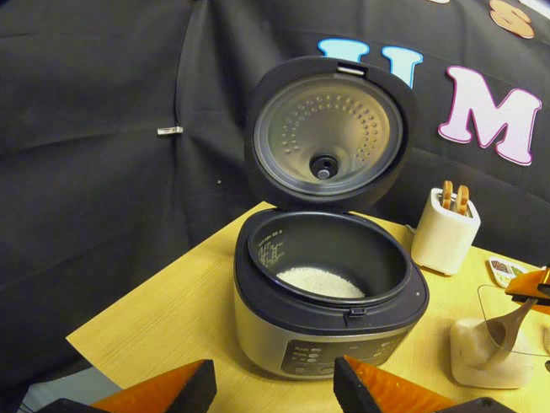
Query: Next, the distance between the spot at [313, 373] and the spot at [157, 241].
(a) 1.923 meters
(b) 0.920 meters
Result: b
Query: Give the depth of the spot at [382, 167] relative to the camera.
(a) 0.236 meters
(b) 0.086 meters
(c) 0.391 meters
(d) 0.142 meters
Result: c
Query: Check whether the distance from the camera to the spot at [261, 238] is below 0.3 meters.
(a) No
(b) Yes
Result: a
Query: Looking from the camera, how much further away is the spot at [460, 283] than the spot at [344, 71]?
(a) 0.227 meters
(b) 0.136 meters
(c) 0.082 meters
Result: a
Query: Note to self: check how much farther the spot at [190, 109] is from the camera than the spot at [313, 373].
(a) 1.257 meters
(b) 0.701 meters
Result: b
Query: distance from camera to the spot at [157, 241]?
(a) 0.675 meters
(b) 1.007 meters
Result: b
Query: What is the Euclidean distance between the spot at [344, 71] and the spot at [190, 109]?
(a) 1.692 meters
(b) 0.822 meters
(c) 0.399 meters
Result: b
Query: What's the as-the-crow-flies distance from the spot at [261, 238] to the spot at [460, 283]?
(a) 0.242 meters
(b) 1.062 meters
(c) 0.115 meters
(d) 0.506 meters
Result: d
